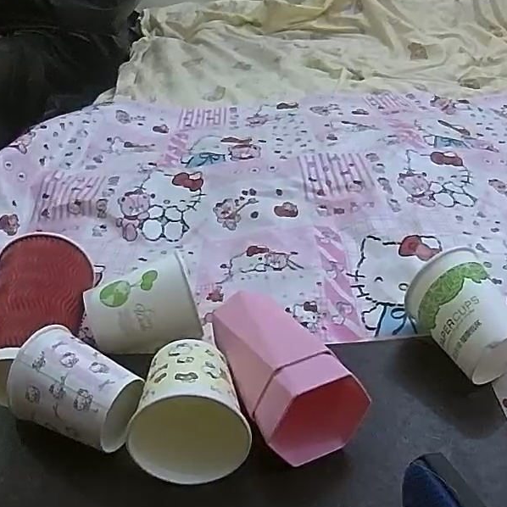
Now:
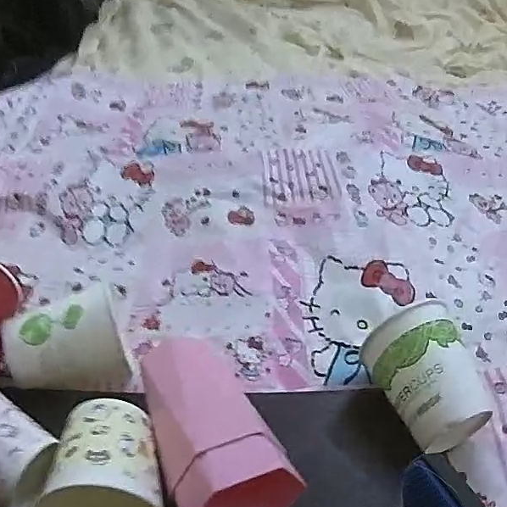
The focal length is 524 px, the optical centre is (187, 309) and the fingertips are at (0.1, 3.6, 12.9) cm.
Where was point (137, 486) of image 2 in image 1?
[225, 399]
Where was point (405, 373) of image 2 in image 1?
[447, 308]
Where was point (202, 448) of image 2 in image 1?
[278, 365]
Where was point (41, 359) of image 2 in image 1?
[120, 319]
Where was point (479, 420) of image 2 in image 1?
out of view
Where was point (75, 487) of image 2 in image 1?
[171, 397]
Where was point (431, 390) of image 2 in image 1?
[471, 318]
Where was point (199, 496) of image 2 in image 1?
[279, 406]
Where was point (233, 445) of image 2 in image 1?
[306, 362]
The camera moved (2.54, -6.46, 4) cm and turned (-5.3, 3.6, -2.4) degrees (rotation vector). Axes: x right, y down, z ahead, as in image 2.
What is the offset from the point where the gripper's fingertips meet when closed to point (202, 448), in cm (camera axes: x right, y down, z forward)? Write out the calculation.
Same point in image 1: (278, 365)
Lens distortion: small
Without the rotation = (278, 365) rotated by (5.3, -3.6, 2.4) degrees = (243, 319)
Parallax in y = 319 - 448 = -129 px
Pixels from centre = 319 - 309 = 10 px
Depth = (focal length * move down - pixels from centre * move ahead) / parallax = (524 * (-6.46) - 10 * 4) / (-129) = (-3385.04 - 40) / (-129) = -3425.04 / (-129) = 26.6 cm
Right of the camera ≈ 0.8 cm
Down from the camera ≈ 7.3 cm
From the fingertips = (right, down, depth) - fingertips = (0.8, 7.3, 26.6) - (0.1, 3.6, 12.9) = (0.7, 3.7, 13.7) cm
Between the fingers? no
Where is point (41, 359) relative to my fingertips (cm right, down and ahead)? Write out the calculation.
Same point in image 1: (120, 319)
Lens distortion: small
Without the rotation = (120, 319) rotated by (5.3, -3.6, 2.4) degrees = (87, 267)
Parallax in y = 267 - 359 = -92 px
Pixels from centre = 267 - 309 = -42 px
Depth = (focal length * move down - pixels from centre * move ahead) / parallax = (524 * (-6.46) - (-42) * 4) / (-92) = (-3385.04 - (-168)) / (-92) = -3217.04 / (-92) = 35.0 cm
Right of the camera ≈ -10.1 cm
Down from the camera ≈ 3.4 cm
From the fingertips = (right, down, depth) - fingertips = (-10.1, 3.4, 35.0) - (0.1, 3.6, 12.9) = (-10.2, -0.2, 22.1) cm
Between the fingers? no
